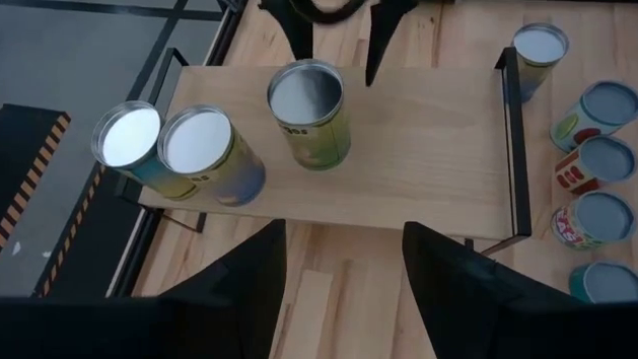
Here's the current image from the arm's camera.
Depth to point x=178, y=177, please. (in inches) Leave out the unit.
13.0
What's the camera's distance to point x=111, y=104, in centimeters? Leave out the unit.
180.4
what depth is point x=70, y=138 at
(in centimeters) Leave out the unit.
168.1
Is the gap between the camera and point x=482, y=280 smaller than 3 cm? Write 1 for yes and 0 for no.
0
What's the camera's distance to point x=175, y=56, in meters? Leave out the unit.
0.432
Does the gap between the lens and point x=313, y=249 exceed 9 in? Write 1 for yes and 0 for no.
1
